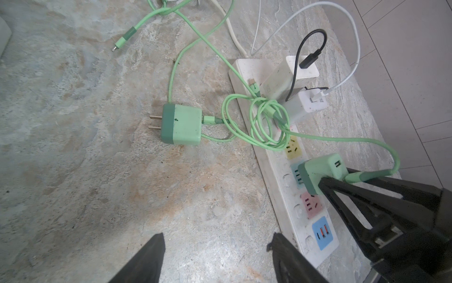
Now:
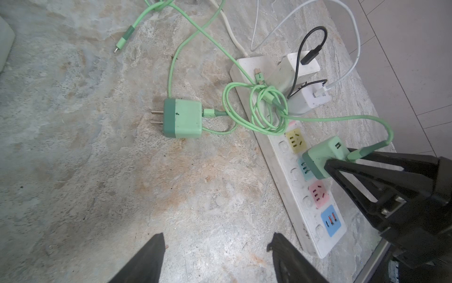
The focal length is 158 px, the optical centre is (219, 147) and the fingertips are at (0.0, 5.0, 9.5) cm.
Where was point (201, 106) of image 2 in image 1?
[201, 113]
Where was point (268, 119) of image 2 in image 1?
[267, 132]
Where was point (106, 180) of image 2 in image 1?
[100, 186]
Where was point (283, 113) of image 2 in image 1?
[284, 127]
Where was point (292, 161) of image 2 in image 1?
[285, 167]
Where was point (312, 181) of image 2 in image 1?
[304, 190]
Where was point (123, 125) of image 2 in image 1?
[120, 129]
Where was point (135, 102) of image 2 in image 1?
[133, 105]
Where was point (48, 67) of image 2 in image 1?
[45, 66]
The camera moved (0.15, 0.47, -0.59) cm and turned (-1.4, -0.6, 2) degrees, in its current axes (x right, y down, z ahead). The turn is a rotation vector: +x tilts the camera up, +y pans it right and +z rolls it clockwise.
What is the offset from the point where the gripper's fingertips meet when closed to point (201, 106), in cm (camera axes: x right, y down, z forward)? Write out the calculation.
Same point in image 1: (201, 113)
Lens distortion: small
With the camera's turn undone = (201, 113) rotated by (1.4, 0.6, -2) degrees = (201, 110)
Parallax in y = 110 - 106 = 4 px, too small to triangulate
Depth ~ 19.3 cm
Right of the camera ~ -2.2 cm
Down from the camera ~ -4.7 cm
Offset = (right, down, depth) - fingertips = (-2.2, -4.7, 19.3) - (0.0, 5.0, 9.5) = (-2.2, -9.7, 9.8) cm
If I closed now, would that point be between the fingertips? no
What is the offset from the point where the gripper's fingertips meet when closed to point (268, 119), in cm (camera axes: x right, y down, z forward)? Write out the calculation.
Same point in image 1: (267, 132)
Lens distortion: small
With the camera's turn undone = (267, 132) rotated by (1.4, 0.6, -2) degrees = (268, 126)
Parallax in y = 126 - 119 = 7 px, too small to triangulate
Depth ~ 24.8 cm
Right of the camera ~ 7.6 cm
Down from the camera ~ -4.2 cm
Offset = (right, down, depth) - fingertips = (7.6, -4.2, 24.8) - (0.0, 5.0, 9.5) = (7.6, -9.2, 15.3) cm
If I closed now, would that point be between the fingertips? no
